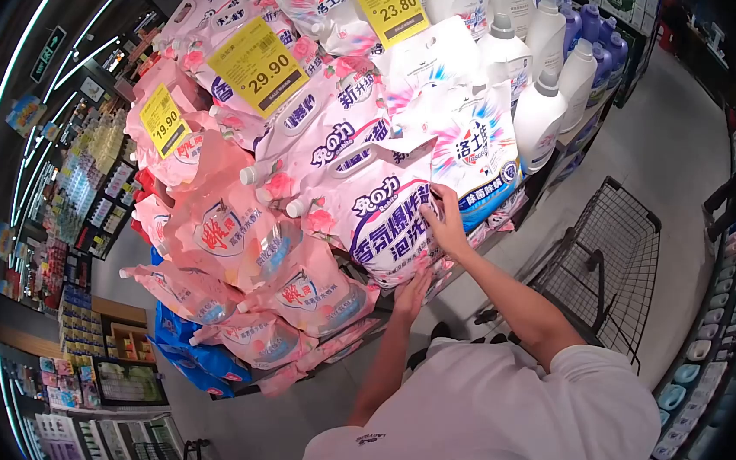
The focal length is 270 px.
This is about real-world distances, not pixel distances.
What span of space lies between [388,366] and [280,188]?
0.417 metres

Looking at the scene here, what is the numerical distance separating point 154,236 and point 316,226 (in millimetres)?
504

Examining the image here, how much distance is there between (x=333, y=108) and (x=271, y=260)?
1.095ft

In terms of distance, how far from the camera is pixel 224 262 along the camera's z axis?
48.5 cm

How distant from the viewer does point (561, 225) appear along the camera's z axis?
1.417 meters

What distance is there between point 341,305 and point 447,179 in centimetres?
40.4

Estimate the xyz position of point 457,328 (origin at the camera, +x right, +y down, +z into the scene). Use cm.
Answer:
(52.3, 57.2, 141.6)

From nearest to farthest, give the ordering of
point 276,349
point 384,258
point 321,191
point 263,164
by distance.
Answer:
point 263,164 < point 321,191 < point 384,258 < point 276,349

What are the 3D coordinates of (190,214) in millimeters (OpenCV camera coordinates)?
(-331, -27, 417)

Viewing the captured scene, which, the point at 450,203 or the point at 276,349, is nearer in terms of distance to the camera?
the point at 450,203

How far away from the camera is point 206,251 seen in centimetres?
45.5

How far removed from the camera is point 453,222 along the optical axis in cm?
51.4

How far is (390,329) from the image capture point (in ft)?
1.852

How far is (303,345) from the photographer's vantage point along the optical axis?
719mm

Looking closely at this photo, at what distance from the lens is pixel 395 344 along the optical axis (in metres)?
0.544

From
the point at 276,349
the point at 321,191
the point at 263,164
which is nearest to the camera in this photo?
the point at 263,164

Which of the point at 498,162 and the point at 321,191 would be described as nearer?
the point at 321,191

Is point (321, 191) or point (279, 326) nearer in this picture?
point (321, 191)

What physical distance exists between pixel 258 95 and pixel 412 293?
0.574 metres

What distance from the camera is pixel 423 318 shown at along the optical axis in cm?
147.4

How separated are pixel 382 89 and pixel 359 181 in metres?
0.201

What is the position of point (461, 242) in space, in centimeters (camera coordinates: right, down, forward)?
(18.4, 2.6, 50.2)

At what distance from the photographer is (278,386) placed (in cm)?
104.5
